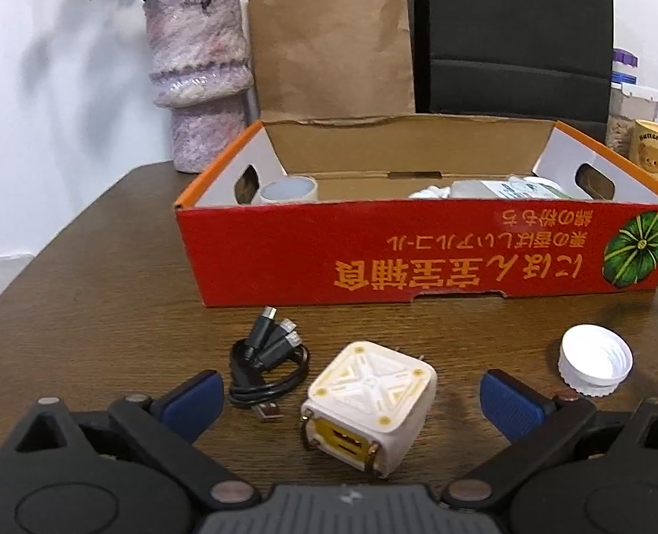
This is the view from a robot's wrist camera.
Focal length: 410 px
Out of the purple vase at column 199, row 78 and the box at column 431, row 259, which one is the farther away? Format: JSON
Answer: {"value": "purple vase"}
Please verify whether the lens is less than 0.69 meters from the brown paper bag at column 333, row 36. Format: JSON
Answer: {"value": true}
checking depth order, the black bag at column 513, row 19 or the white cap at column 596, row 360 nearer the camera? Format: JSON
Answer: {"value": "white cap"}
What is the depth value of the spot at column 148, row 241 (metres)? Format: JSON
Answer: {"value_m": 0.350}
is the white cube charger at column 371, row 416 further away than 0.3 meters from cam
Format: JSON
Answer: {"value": false}
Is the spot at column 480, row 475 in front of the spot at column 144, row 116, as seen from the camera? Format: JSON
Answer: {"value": true}
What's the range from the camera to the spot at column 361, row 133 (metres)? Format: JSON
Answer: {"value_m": 0.412}
